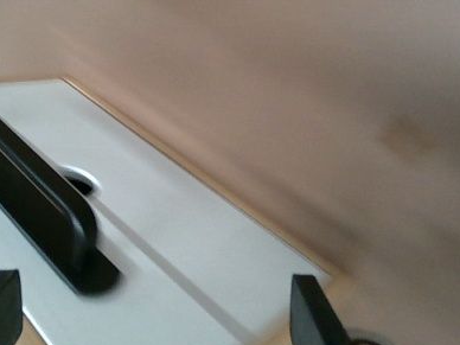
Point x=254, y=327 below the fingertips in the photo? Yes.
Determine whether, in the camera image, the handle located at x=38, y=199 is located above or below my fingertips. In the camera image, the handle located at x=38, y=199 is above the fingertips.
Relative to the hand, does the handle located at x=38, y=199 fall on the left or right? I'm going with left.
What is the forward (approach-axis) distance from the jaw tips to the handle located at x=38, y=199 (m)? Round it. Estimated 0.09 meters.
